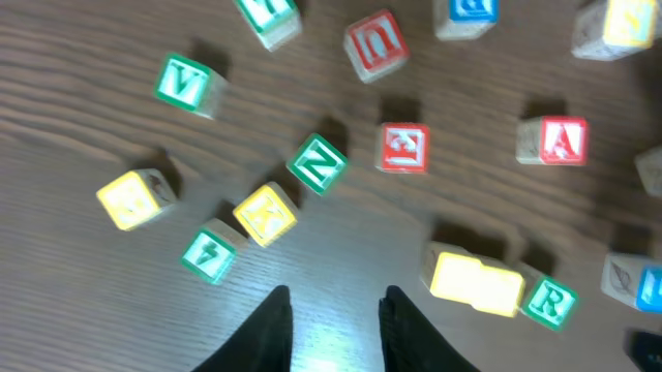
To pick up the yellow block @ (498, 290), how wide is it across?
About 0.032 m across.

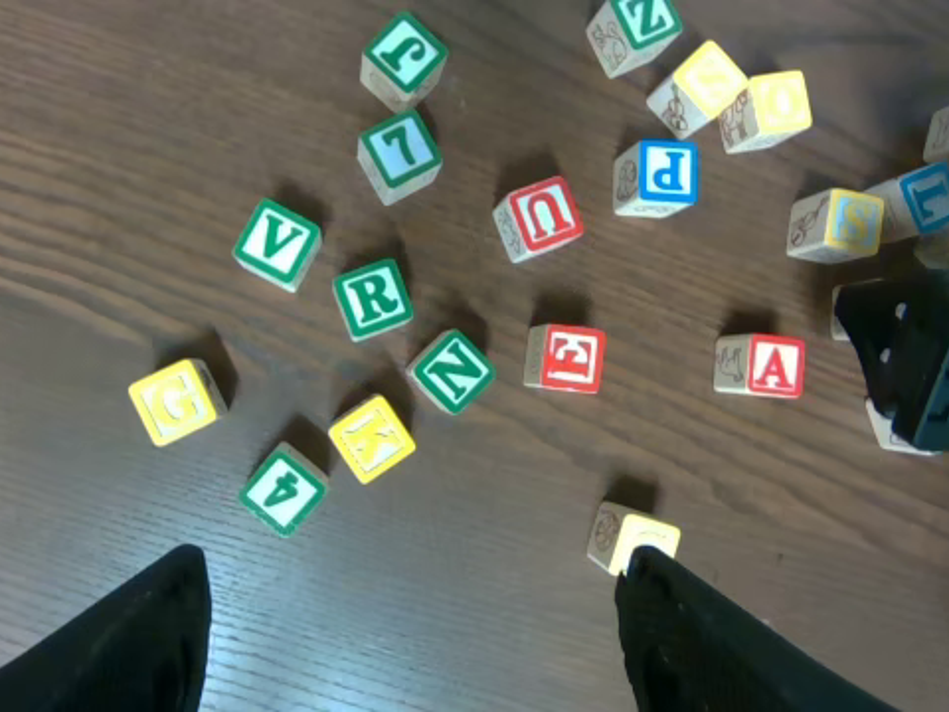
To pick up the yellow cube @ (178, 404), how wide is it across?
About 0.035 m across.

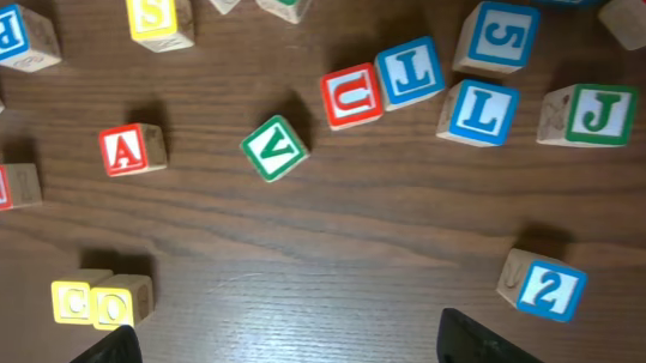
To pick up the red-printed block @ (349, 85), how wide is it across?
About 0.031 m across.

